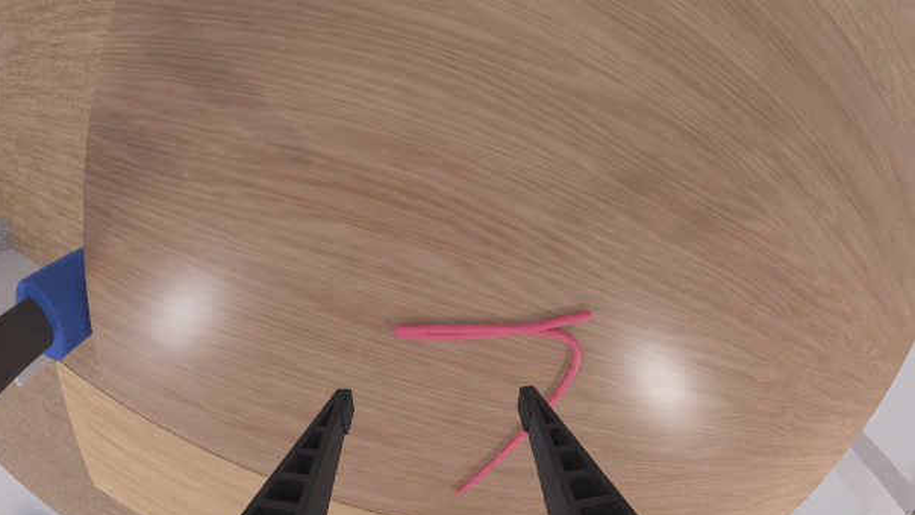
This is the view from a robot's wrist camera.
To grasp the spot at (744, 99), the jaws have to slide right.
Counting only the direction the gripper points, the spot at (93, 426) is ahead of the jaw tips by 84mm.
Projected onto the approach axis, the distance from the fingertips to the spot at (744, 99) comes to 83mm.
The three-part move needed to put the fingertips on the spot at (632, 12) is 119mm to the right, 196mm up and 81mm forward.
The left/right gap between the gripper fingers and the spot at (93, 426) measures 407mm to the left.
